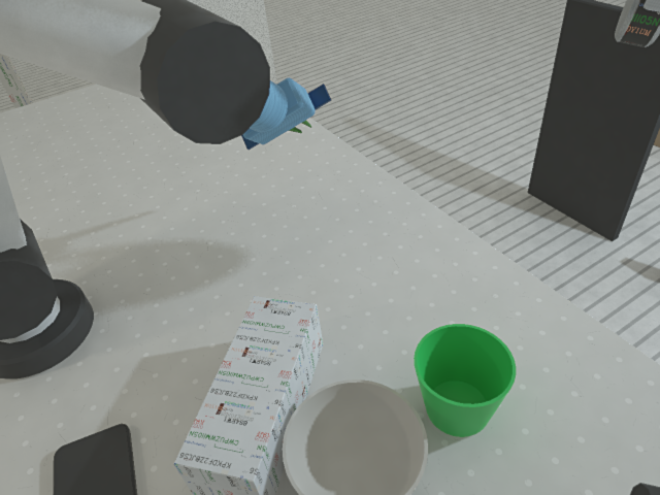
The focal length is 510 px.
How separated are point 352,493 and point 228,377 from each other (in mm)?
154

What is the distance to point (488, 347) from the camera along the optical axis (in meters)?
0.492

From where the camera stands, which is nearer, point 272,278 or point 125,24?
point 125,24

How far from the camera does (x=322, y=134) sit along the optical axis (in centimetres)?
95.1

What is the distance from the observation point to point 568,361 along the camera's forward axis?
54.4 centimetres

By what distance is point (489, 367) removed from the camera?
1.639 ft

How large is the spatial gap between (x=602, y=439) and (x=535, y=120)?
2217mm

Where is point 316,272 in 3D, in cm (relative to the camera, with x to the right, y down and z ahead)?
(-1.9, 3.4, 67.9)

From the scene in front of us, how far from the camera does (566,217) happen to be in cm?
188.5

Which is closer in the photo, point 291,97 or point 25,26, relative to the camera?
point 25,26

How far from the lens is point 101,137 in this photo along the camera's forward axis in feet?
3.353

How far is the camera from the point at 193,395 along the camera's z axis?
0.555 meters

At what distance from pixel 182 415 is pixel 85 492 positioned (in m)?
0.109

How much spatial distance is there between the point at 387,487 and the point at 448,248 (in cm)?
33.5

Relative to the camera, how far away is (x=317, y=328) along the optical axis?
0.555 metres

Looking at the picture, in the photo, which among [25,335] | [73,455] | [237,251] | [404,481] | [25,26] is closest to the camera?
[25,26]

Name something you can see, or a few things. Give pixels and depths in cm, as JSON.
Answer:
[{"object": "bowl", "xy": [355, 441], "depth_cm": 49.4}, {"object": "cup", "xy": [463, 376], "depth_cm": 52.9}, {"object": "box", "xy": [253, 401], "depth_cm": 46.1}]

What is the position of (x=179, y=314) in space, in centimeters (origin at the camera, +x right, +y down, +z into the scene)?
(-19.0, 8.4, 64.6)
